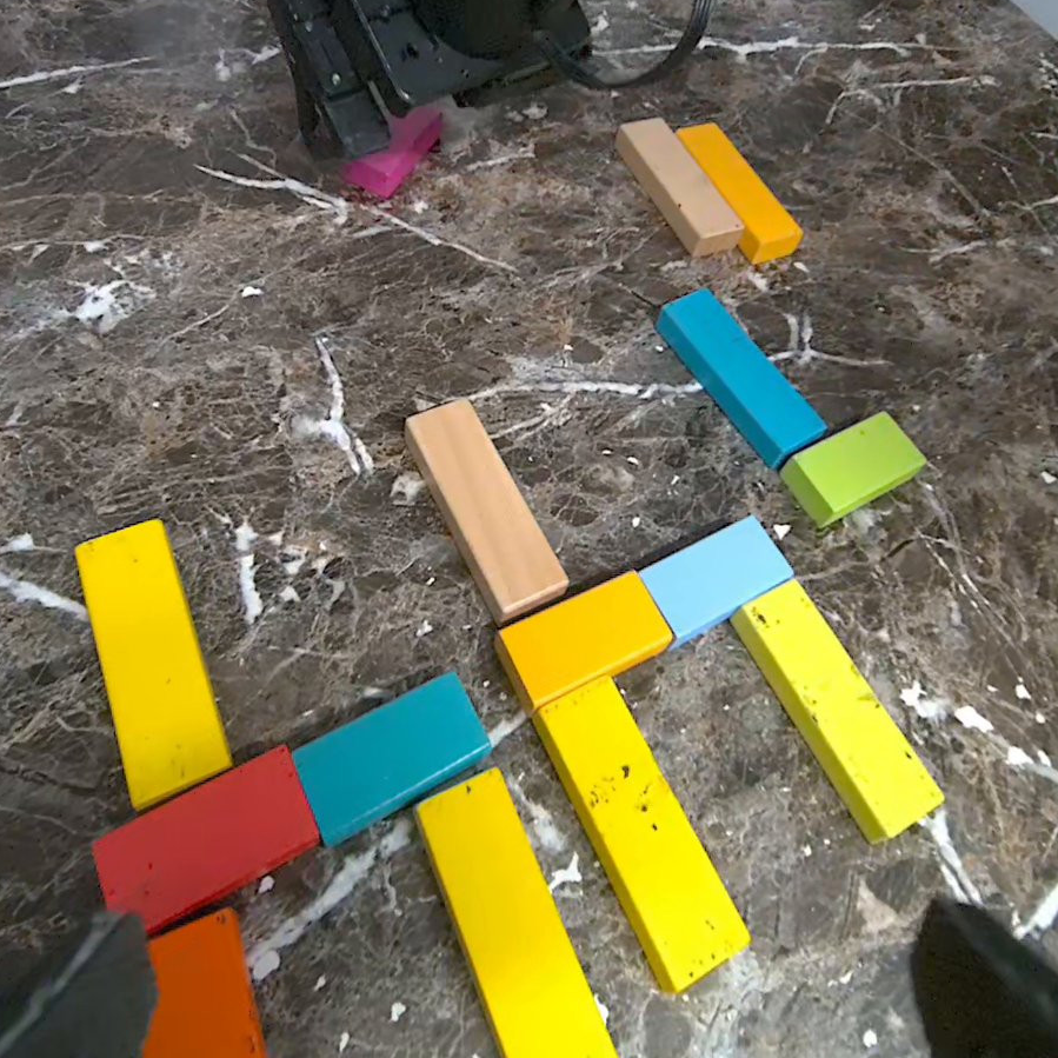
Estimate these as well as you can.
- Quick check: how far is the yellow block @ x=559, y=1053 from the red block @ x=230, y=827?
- Around 11.4 cm.
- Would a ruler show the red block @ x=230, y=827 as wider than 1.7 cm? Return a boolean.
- True
